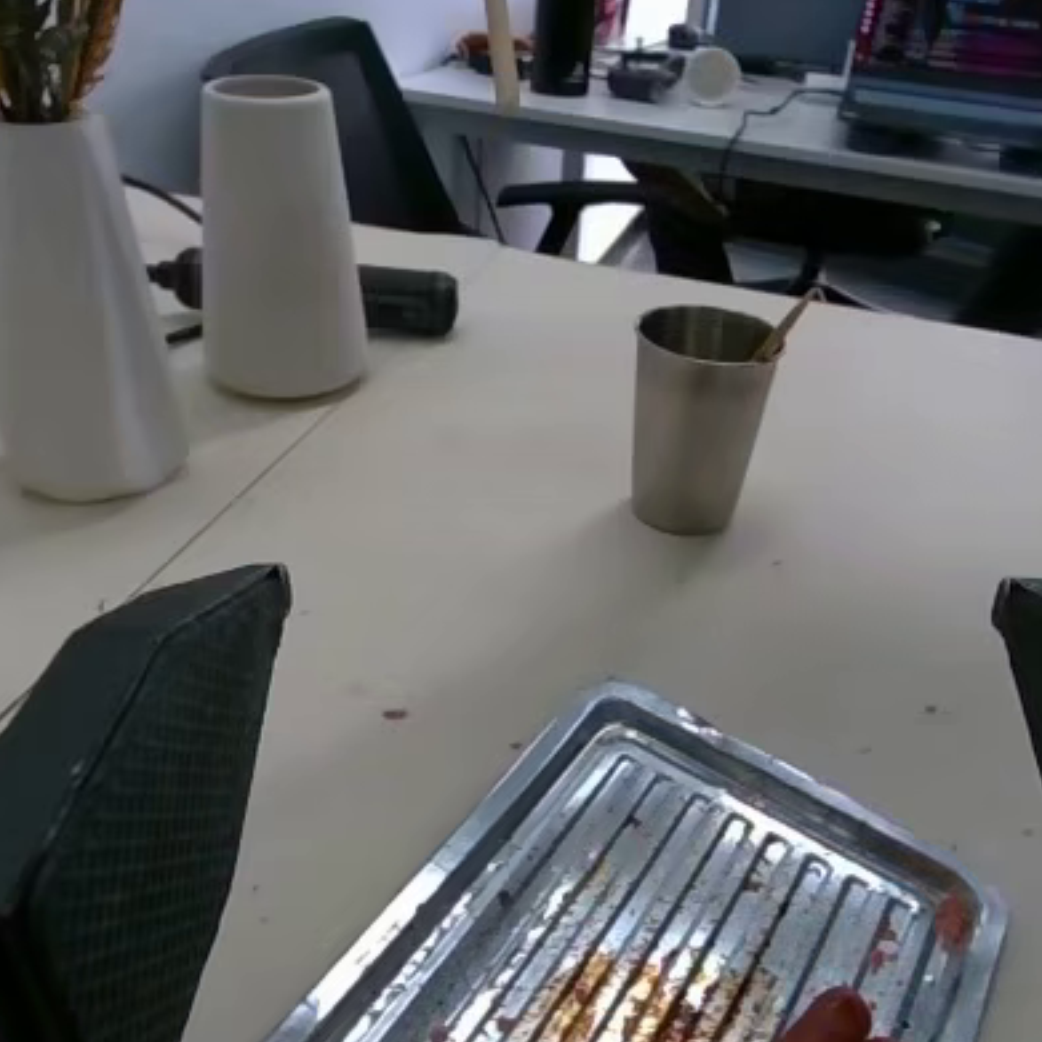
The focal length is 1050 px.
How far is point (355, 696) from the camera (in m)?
0.354
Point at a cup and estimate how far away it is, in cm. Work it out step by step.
Pixel: (699, 401)
Endpoints: (698, 535), (707, 308)
Apparent size = √((707 - 698)² + (535 - 308)²) = 227 px
Actual size ≈ 9.7 cm
Depth = focal length × actual size / apparent size = 1050 × 9.7 / 227 = 44.9 cm
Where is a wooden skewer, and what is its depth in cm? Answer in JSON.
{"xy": [771, 347], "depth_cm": 41.5}
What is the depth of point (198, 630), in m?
0.079
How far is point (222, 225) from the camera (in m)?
0.490
